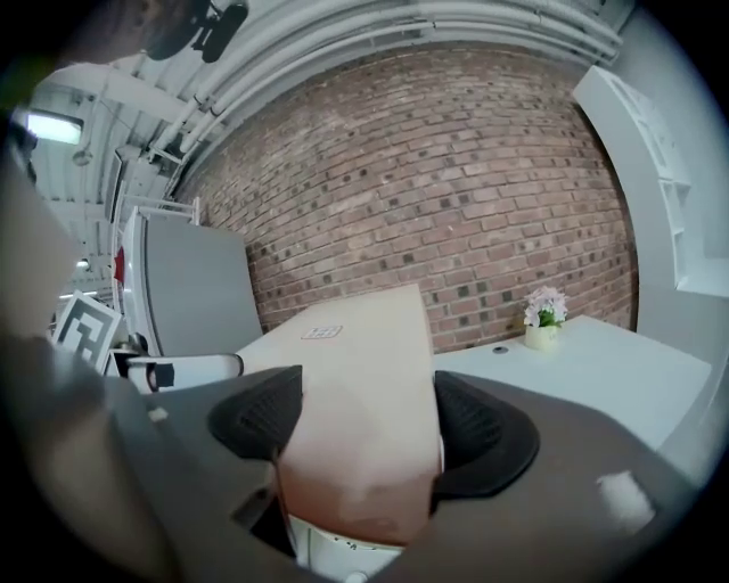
Distance of the spot at pixel (377, 155) from the lens in centimetres? ~63.6cm
Is the spot at pixel (337, 231) more remote from the camera than the spot at pixel (268, 315)? Write 1 for yes and 0 for no. 0
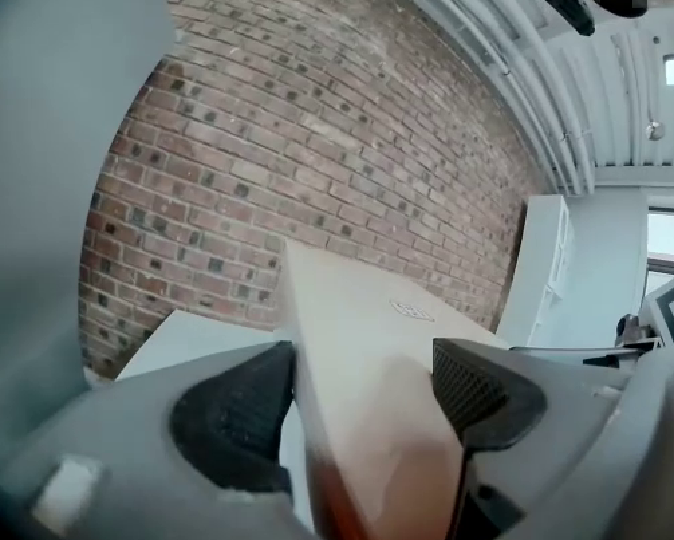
Distance of the spot at pixel (267, 292) from the lens in centimetres? ~64.2cm
Is the spot at pixel (216, 347) more remote from the camera than the spot at pixel (334, 217)? Write 1 for yes and 0 for no. 0
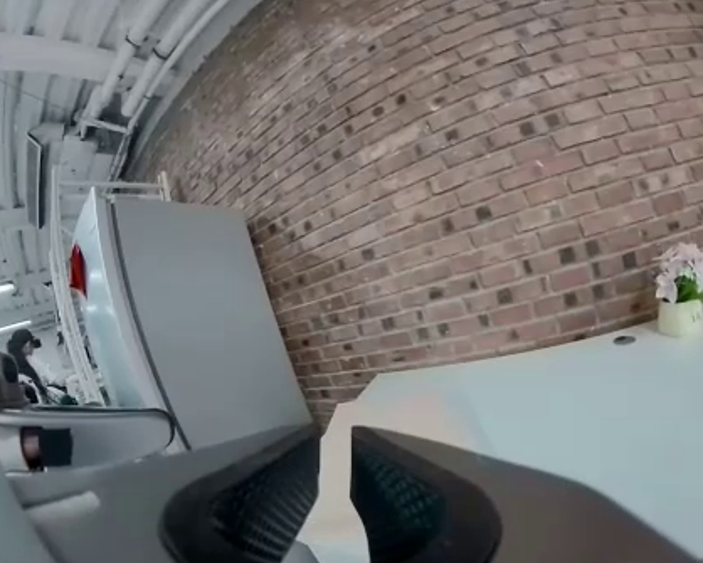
Distance of the spot at pixel (458, 283) from the lens in centimetres? ~69.8cm
Is the spot at pixel (199, 226) more remote from the camera than the spot at pixel (283, 220)? Write 1 for yes and 0 for no. 0
